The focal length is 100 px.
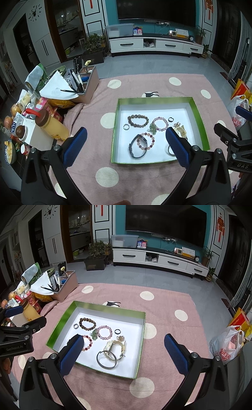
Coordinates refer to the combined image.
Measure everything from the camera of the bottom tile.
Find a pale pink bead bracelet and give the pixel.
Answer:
[104,331]

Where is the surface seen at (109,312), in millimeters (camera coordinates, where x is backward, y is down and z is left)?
(-342, 17, 54)

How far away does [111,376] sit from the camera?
229 mm

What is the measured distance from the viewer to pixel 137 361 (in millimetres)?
222

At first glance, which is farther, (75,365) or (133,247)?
(133,247)

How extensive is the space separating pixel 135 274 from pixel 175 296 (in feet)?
3.981

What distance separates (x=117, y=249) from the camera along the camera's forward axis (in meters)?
1.523

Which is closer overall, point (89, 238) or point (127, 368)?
point (127, 368)

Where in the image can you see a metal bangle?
(106, 359)

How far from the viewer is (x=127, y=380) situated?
22.0 centimetres

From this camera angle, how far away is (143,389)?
0.650 feet

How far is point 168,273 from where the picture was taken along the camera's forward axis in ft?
5.545

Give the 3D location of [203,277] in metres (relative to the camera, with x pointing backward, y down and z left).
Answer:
(-1.603, -0.694, -1.814)

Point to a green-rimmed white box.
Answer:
(141, 340)

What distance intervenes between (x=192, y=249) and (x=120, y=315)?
2.208m

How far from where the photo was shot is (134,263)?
5.671 ft

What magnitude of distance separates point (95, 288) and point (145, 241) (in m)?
1.552

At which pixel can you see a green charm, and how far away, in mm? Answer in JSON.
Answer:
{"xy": [94, 334], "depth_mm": 310}

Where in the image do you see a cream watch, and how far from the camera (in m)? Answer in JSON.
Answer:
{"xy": [115, 345], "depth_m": 0.298}

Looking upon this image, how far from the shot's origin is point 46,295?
0.397 m

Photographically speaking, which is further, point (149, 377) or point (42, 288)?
point (42, 288)

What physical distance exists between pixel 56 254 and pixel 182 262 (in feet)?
10.341

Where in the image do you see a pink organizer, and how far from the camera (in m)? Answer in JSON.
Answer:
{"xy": [66, 286], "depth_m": 0.445}
